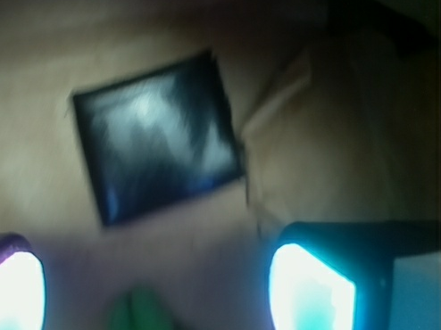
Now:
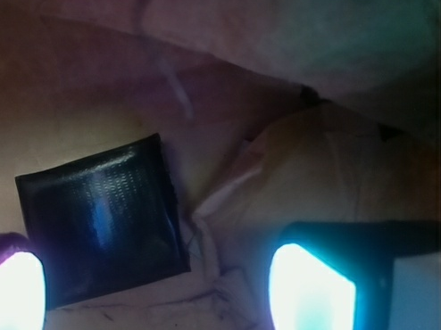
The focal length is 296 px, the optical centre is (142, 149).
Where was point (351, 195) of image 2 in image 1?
[375, 120]
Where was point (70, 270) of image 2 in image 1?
[130, 185]
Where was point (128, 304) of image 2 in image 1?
[174, 231]
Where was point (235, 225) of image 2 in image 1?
[273, 149]
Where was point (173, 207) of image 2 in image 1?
[227, 120]
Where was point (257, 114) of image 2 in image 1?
[290, 45]
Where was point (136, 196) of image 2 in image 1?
[191, 111]
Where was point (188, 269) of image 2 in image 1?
[244, 179]
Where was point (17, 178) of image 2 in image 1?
[71, 98]
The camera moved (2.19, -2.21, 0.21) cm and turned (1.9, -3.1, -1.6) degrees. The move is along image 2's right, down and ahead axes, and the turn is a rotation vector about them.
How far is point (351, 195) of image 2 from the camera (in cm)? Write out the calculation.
Match in image 1: (375, 120)
Lens distortion: too large to triangulate
Estimated depth ~ 10.3 cm
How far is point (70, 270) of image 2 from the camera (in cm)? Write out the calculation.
Match in image 1: (130, 185)
Lens distortion: small
Corrected for the turn = (130, 185) rotated by (-1.9, 3.1, 1.6) degrees = (145, 195)
Shift in x = 145 - 70 = 75 px
Pixels from centre = 145 - 142 = 3 px
Depth = (focal length * move right - pixels from centre * move ahead) / shift = (296 * 2.19 - 3 * 0.21) / 75 = (648.24 - 0.63) / 75 = 647.61 / 75 = 8.6 cm
